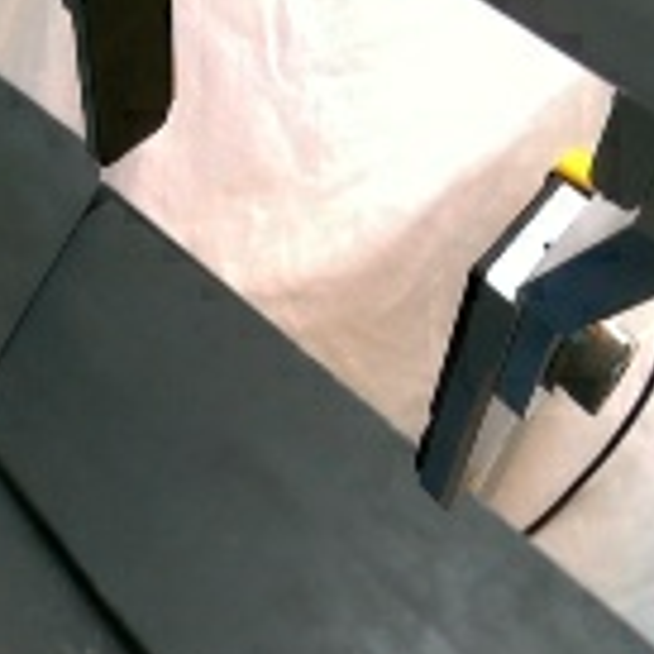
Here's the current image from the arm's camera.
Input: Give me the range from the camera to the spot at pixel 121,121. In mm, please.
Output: 145
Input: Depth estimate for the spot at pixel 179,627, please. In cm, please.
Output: 39.1
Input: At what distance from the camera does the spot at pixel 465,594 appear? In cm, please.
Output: 42.3
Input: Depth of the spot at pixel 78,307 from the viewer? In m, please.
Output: 0.539
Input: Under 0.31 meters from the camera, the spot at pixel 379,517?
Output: nope
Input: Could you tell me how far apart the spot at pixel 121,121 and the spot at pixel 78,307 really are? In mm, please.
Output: 419
